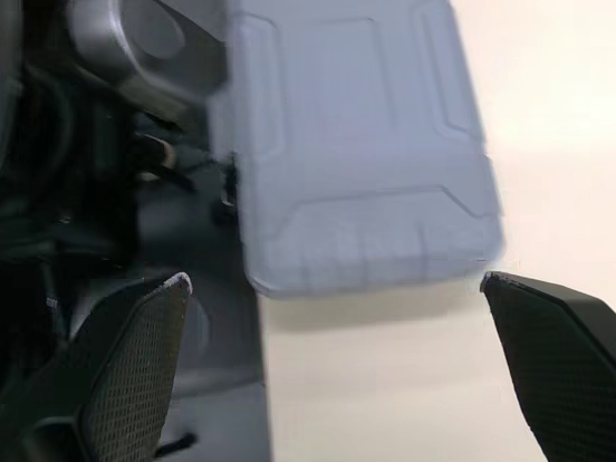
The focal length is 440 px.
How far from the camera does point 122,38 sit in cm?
35.6

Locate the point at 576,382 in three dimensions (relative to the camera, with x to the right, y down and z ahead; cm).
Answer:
(4.2, 2.4, 6.7)

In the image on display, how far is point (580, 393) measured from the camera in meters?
0.07

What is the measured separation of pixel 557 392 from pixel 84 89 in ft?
1.30

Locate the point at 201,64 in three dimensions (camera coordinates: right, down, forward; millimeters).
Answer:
(-107, -166, 438)

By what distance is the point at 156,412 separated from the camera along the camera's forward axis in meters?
0.07

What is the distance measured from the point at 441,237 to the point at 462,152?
1.48 inches

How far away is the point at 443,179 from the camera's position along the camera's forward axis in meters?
0.18

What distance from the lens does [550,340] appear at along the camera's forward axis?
0.245ft

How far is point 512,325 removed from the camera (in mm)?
88

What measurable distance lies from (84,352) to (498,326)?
0.264 feet

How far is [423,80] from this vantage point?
192mm

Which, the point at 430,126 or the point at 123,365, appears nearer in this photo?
the point at 123,365

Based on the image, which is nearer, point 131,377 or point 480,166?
point 131,377

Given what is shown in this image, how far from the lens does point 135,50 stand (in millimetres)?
365

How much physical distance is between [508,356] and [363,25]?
16.4cm
